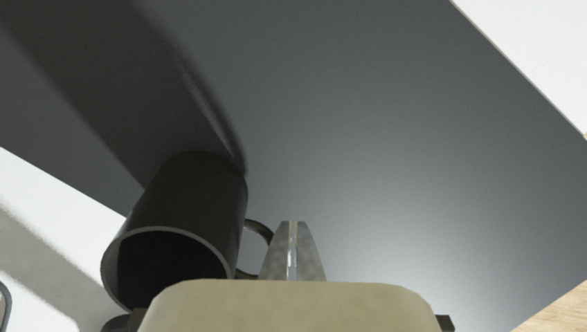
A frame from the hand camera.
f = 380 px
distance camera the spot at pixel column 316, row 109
0.311 metres
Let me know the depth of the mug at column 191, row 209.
0.249 metres
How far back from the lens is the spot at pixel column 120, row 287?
0.261 metres
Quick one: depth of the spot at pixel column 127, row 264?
0.275 metres
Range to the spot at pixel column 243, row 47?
0.289 metres
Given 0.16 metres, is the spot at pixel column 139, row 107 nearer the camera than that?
no
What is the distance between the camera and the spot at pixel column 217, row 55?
0.291 metres
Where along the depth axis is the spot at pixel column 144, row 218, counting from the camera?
0.238 metres
